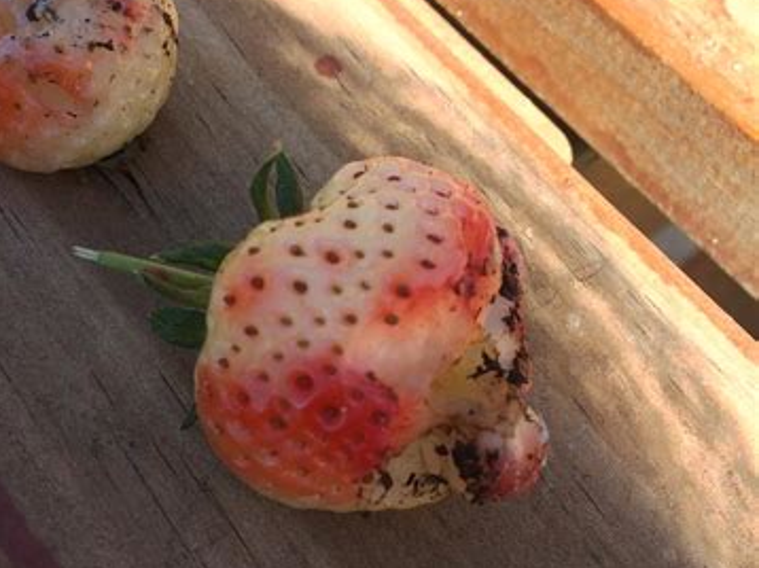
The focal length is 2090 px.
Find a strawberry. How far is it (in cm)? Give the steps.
Position in the image: (361, 342)
Edge pixels: (77, 249), (543, 435)
Size in pixels = √((543 - 77)² + (435 - 249)²) = 502 px
True size ≈ 6.1 cm
Depth = focal length · true size / size in pixels = 2090 · 6.1 / 502 = 25.4 cm
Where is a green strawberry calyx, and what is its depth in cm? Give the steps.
Position in the image: (202, 257)
Edge pixels: (149, 314), (297, 174)
Size in pixels = √((297 - 149)² + (314 - 174)²) = 204 px
True size ≈ 2.6 cm
Depth = focal length · true size / size in pixels = 2090 · 2.6 / 204 = 26.6 cm
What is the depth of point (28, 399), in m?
0.28
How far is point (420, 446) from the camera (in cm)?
26.1
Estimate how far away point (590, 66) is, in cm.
33.5
